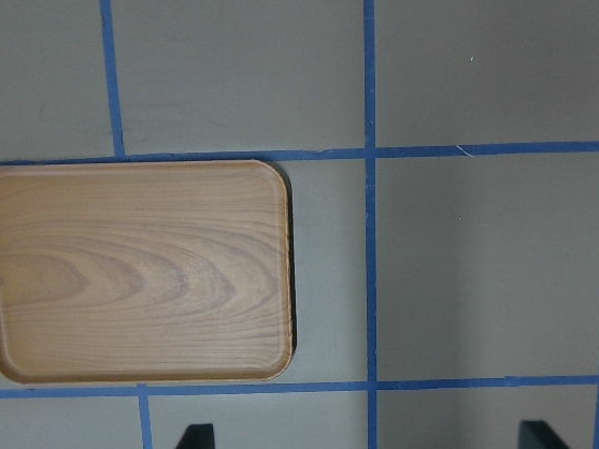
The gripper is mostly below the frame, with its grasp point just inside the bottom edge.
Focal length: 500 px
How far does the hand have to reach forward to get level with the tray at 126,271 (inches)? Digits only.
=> 13.6
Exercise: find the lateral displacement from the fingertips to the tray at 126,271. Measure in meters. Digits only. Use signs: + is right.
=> -0.213
